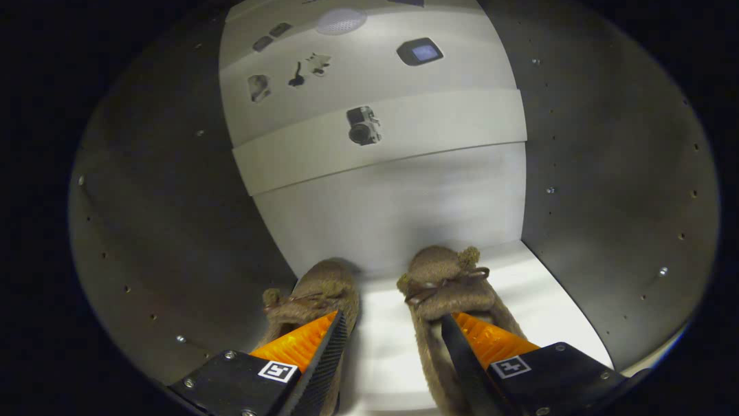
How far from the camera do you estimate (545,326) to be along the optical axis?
129mm

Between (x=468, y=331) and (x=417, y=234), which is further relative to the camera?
(x=417, y=234)

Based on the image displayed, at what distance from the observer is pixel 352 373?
0.486 feet

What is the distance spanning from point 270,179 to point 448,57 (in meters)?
0.241

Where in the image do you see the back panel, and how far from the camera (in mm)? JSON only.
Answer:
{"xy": [412, 204], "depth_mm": 239}

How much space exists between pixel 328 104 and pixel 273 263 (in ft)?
0.735

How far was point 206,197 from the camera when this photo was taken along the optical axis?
0.180 meters

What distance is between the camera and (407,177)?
226mm

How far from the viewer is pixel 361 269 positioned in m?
0.290

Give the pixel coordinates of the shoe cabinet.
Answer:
(597,190)

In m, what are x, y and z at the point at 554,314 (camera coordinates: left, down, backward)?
(-0.174, 0.115, -0.136)

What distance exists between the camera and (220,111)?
7.82 inches

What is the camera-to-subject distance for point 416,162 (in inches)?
8.56

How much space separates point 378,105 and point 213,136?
182mm

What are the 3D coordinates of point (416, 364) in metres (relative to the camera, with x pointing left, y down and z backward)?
(-0.036, 0.154, -0.145)

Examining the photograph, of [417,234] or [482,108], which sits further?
[417,234]

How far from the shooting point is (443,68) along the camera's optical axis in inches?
6.74

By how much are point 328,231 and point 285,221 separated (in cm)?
5.6

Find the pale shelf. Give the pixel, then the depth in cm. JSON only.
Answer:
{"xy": [549, 301], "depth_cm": 15.3}
